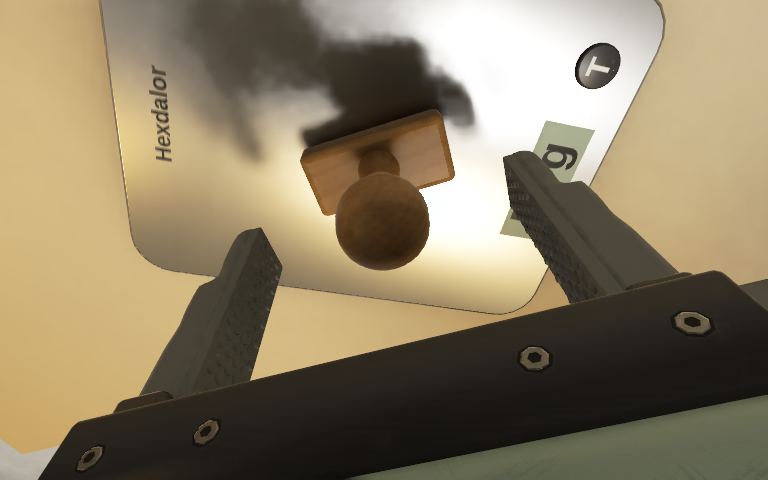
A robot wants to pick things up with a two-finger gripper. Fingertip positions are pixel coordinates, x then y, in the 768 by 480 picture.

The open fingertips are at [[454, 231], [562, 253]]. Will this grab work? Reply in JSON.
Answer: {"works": false, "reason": "misses"}

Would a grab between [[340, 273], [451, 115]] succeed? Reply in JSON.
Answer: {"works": true}

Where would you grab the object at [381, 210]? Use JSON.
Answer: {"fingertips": [[309, 202], [454, 192]]}

